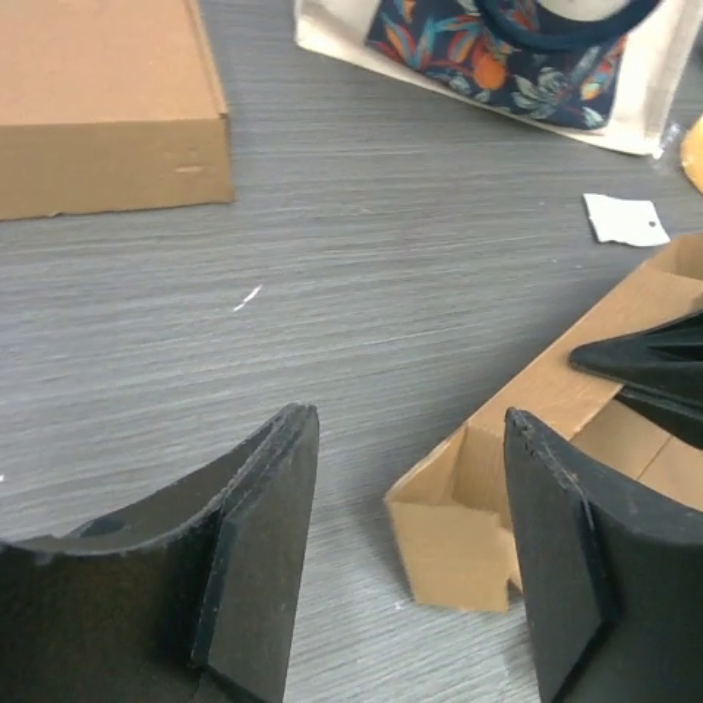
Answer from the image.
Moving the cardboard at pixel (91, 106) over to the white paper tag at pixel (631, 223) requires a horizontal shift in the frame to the right.
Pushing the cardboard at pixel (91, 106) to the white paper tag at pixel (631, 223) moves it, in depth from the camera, farther
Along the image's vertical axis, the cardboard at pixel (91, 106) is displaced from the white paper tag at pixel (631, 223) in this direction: up.
